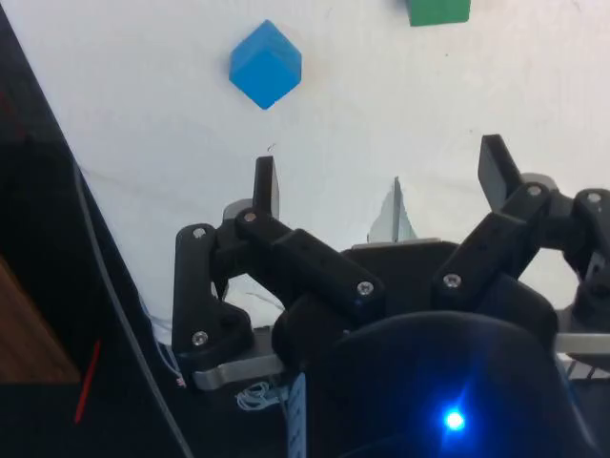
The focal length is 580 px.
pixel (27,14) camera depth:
56 cm
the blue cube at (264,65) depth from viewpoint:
53 cm
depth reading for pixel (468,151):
67 cm
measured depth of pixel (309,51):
58 cm
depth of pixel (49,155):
152 cm
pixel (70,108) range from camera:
64 cm
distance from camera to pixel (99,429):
115 cm
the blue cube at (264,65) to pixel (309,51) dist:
7 cm
